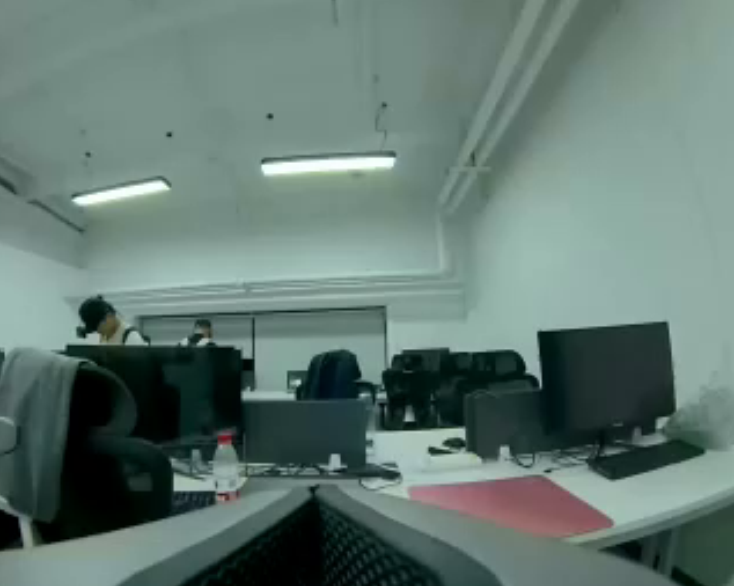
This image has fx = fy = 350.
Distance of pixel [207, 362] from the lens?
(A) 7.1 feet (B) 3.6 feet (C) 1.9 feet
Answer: (B)
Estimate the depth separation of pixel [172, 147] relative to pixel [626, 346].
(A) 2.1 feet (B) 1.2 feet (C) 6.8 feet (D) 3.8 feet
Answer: (C)
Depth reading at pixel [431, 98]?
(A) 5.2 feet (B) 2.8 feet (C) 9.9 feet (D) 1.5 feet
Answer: (C)
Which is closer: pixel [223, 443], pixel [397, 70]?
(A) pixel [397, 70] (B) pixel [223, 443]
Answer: (B)
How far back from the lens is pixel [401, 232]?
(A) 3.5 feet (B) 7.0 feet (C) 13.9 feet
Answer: (C)
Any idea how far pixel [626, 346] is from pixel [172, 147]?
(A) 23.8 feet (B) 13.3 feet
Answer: (B)
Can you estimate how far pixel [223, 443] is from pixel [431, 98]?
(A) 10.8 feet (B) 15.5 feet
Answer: (A)
